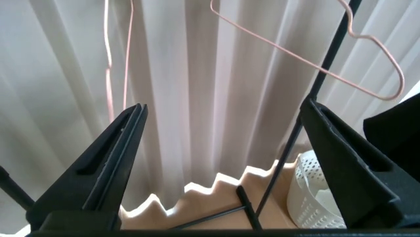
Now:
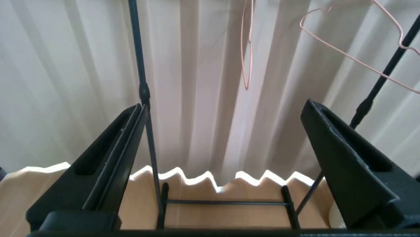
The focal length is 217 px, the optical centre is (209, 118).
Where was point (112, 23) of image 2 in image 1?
out of view
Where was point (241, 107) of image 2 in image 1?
[166, 125]
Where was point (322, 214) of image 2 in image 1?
[281, 206]
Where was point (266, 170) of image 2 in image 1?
[218, 173]
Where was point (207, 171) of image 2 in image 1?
[152, 194]
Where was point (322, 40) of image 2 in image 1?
[246, 29]
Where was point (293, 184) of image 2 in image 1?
[248, 180]
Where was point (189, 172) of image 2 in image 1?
[128, 204]
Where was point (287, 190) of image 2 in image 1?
[242, 190]
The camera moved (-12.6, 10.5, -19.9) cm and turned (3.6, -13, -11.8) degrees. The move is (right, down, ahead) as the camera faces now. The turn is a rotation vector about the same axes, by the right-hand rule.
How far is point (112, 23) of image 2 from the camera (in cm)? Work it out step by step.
In image 1: out of view, so can't triangulate
Depth ≈ 81.0 cm
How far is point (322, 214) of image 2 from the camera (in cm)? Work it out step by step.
In image 1: (281, 206)
Lens distortion: small
Corrected for the turn = (281, 206) rotated by (-3.6, 13, 11.8) degrees = (319, 253)
Parallax in y = 253 - 214 = 39 px
Pixels from centre = 253 - 118 = 135 px
Depth = (focal length * move down - pixels from centre * move ahead) / parallax = (217 * 10.5 - 135 * (-19.9)) / 39 = (2278.5 - (-2686.5)) / 39 = 4965 / 39 = 127.3 cm
